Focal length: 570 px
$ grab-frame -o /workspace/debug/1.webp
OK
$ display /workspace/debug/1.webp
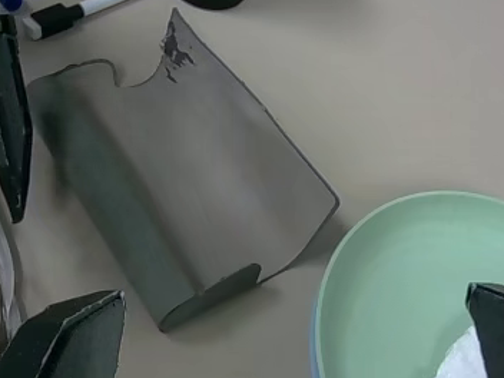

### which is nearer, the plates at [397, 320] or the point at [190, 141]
plates at [397, 320]

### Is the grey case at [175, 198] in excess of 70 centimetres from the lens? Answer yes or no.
no

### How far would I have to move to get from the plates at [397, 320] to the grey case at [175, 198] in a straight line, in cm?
12.7

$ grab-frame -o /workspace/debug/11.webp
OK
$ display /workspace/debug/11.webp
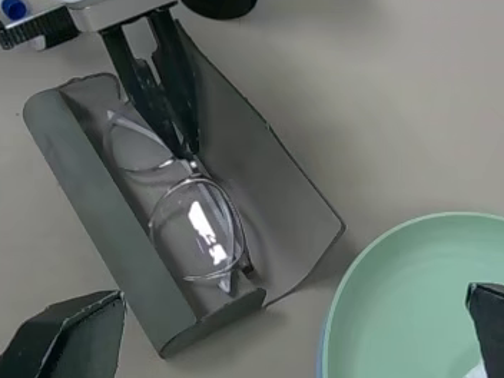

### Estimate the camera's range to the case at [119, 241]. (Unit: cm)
25.8

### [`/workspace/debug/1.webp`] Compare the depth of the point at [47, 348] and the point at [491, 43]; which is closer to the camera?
point at [47, 348]

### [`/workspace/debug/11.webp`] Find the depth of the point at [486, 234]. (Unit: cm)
30.9

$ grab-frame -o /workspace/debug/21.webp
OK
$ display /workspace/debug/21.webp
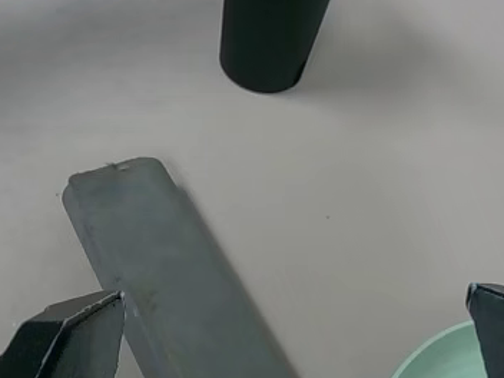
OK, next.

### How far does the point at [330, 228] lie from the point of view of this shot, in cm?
31.8

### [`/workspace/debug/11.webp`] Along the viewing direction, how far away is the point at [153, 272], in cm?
24.8

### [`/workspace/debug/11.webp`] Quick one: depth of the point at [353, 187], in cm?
32.9

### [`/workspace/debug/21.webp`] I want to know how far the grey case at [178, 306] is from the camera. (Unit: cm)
24.8

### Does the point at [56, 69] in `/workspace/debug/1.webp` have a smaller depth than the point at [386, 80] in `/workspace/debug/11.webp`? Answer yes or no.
yes

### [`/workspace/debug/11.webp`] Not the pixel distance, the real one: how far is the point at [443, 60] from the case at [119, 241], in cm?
27.2

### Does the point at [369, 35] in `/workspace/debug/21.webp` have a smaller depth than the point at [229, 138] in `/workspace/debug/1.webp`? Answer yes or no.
no

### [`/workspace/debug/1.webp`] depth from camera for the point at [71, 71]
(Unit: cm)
32.0

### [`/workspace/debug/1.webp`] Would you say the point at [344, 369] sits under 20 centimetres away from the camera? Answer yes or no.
no

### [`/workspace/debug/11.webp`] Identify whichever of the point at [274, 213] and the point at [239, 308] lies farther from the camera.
point at [274, 213]

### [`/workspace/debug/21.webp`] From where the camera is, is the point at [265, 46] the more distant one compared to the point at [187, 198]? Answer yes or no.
yes

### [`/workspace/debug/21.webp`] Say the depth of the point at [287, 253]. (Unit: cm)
30.1

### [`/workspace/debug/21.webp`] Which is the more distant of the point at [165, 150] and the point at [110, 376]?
point at [165, 150]

